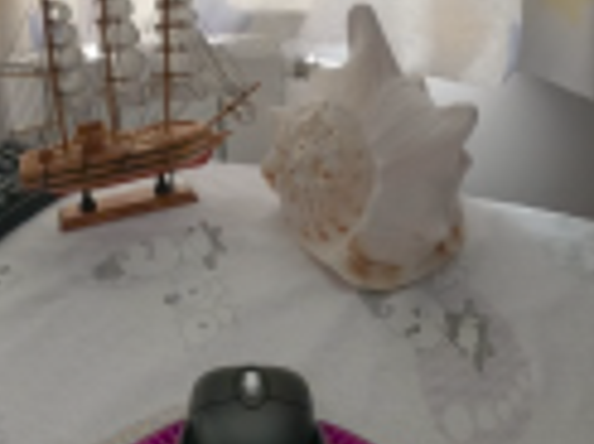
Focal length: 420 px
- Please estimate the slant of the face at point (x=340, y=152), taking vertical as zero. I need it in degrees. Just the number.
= 23
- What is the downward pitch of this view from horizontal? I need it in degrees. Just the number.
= 32
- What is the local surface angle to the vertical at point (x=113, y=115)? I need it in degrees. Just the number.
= 7
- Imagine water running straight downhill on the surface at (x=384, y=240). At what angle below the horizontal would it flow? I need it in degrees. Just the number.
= 79
